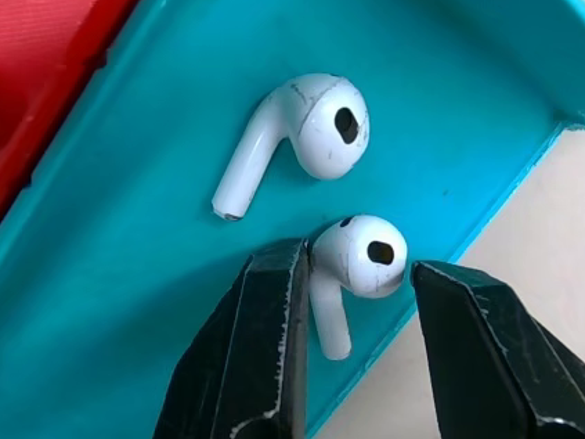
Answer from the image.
From the point at (347, 319), how far is the blue tray near (96, 299) (cm)? No need to be exact. Return JSON.
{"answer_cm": 5}
From the point at (86, 69), how far is the point at (288, 356) (cm)? No need to be exact. Return JSON.
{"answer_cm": 5}
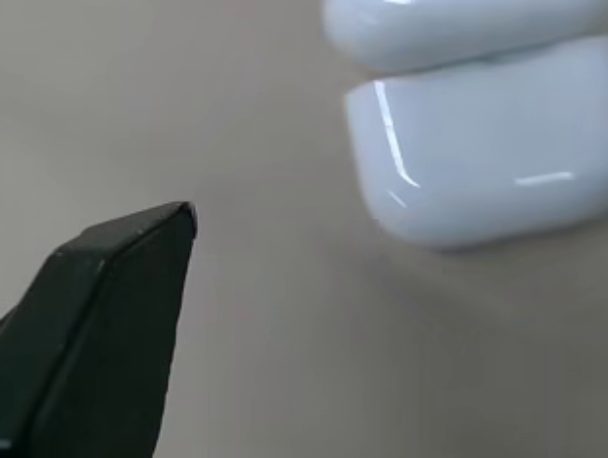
From the point at (434, 0), how far is the white case near (491, 134) (cm)? No need to be exact. Return JSON.
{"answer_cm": 2}
From the point at (599, 96), how far is the point at (81, 323) (cm)? No need to be exact. Return JSON.
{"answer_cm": 9}
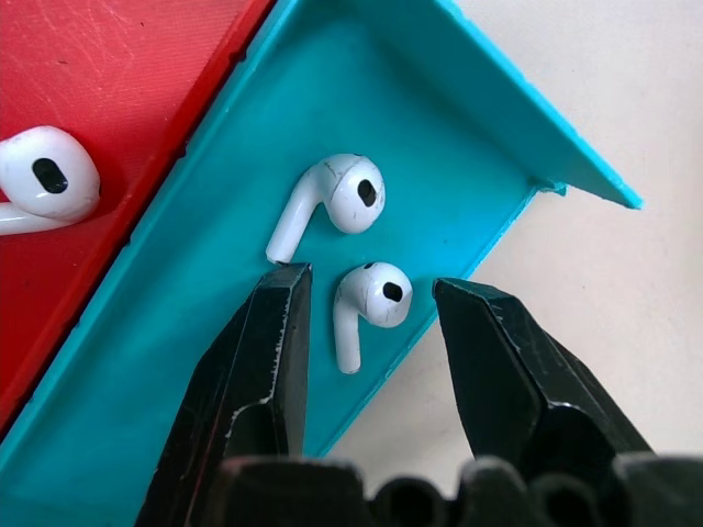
From the point at (571, 145), how far is the blue tray near (154, 340) (cm)? No need to be exact. Return JSON.
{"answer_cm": 9}
From the point at (389, 231), how far is the point at (558, 135) (cm)? No need to be exact. Return JSON.
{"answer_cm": 4}
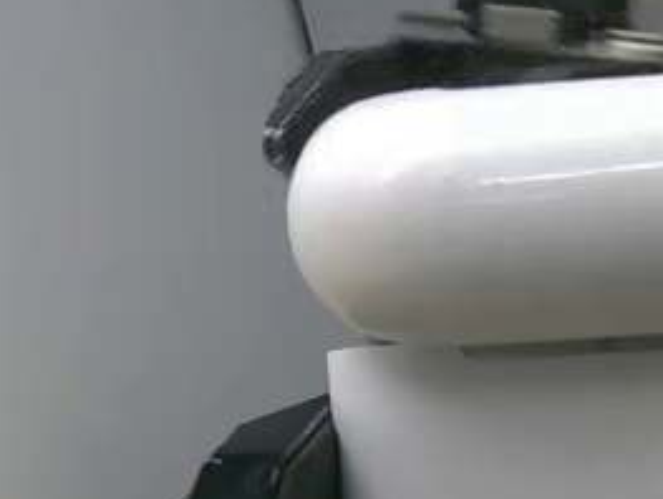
From the point at (460, 409), how far is the point at (303, 195) (cm)? No need to be exact. Return JSON.
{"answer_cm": 2}
From the point at (313, 175), how far is the point at (560, 195) (cm)? No need to be exact. Return JSON.
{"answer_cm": 2}
